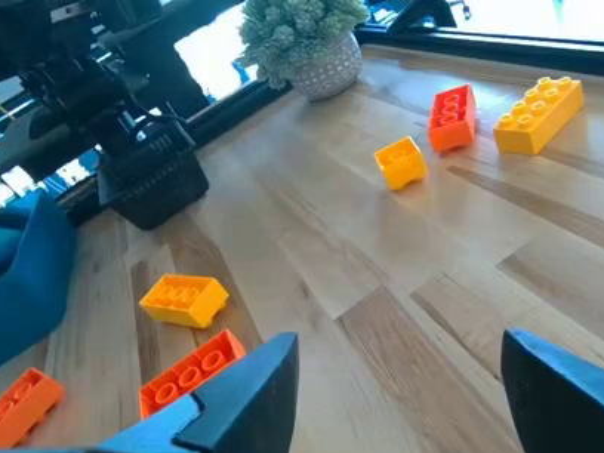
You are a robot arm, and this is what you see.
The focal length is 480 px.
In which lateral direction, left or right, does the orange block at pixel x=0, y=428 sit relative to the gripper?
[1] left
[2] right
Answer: [1]
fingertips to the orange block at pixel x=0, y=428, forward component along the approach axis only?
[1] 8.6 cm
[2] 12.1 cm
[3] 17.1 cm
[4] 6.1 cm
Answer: [3]
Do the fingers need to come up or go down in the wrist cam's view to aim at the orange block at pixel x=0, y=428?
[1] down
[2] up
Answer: [1]
